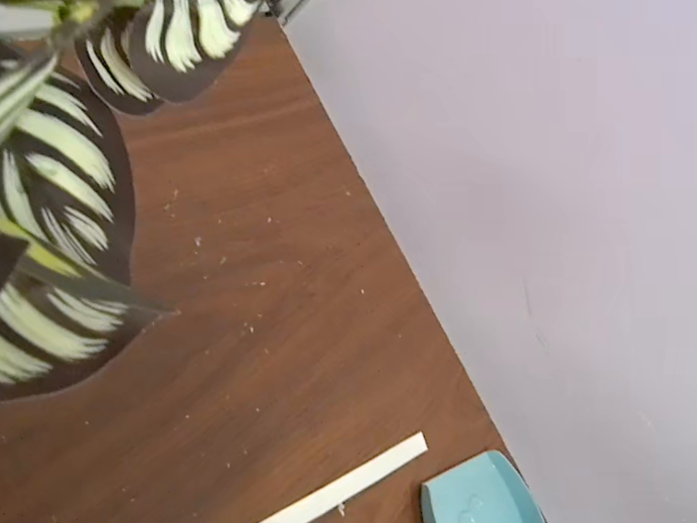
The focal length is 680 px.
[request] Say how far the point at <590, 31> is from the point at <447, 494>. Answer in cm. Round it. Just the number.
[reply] 36
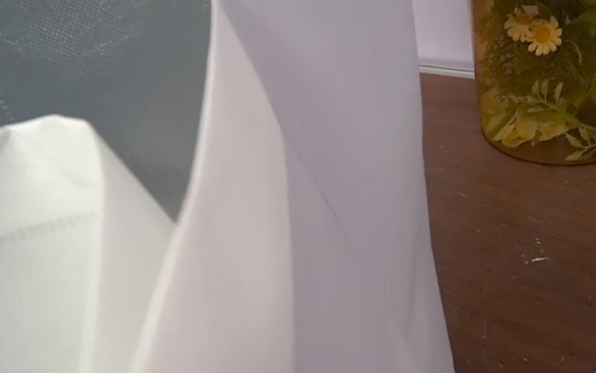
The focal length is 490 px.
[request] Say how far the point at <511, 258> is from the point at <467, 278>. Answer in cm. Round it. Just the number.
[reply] 3
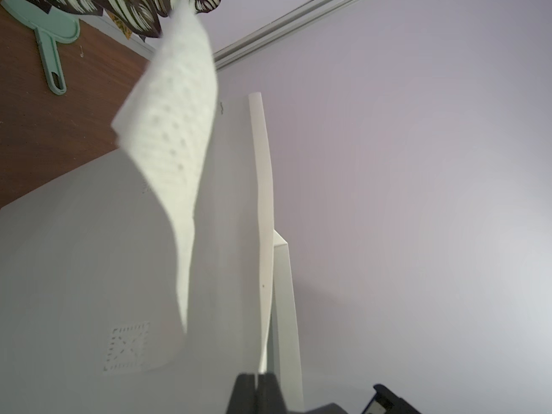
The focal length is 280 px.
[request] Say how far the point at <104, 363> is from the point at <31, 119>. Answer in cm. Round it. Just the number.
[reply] 36
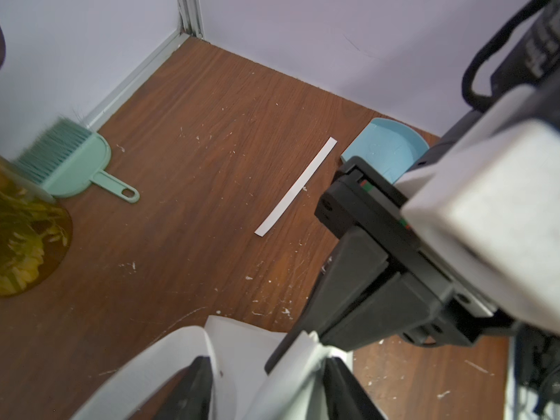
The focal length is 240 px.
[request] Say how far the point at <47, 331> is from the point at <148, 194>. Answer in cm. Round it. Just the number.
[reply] 20
